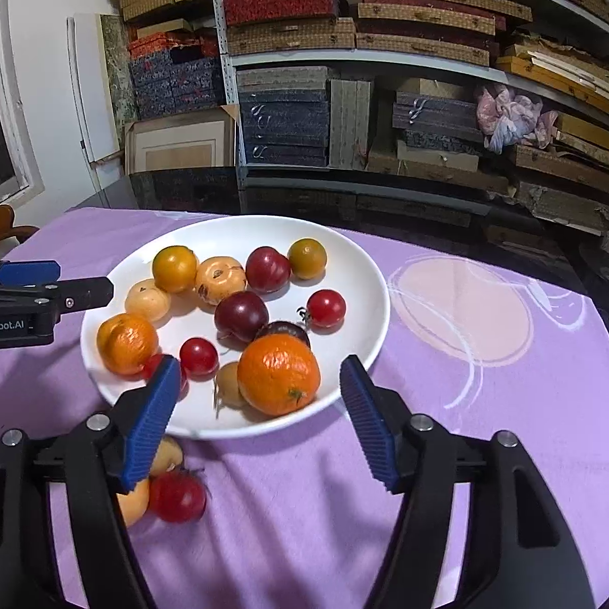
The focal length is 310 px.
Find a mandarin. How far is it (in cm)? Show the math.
Position in the image: (278, 373)
Opposite edges: (239, 389), (316, 360)
Size in pixels = sqrt((316 - 239)**2 + (389 - 360)**2) = 82 px
Physical size ~ 4.7 cm
Depth = focal length * physical size / size in pixels = 310 * 4.7 / 82 = 17.8 cm
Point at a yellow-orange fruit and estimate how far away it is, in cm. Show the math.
Position in the image: (174, 270)
Opposite edges: (175, 245), (175, 293)
Size in pixels = 293 - 245 = 48 px
Physical size ~ 4.1 cm
Depth = focal length * physical size / size in pixels = 310 * 4.1 / 48 = 26.5 cm
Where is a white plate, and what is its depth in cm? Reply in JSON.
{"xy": [366, 275], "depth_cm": 25.6}
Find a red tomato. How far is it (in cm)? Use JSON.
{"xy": [177, 496], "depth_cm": 13.4}
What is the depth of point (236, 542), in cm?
12.9
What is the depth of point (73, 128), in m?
1.197
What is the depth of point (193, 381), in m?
0.216
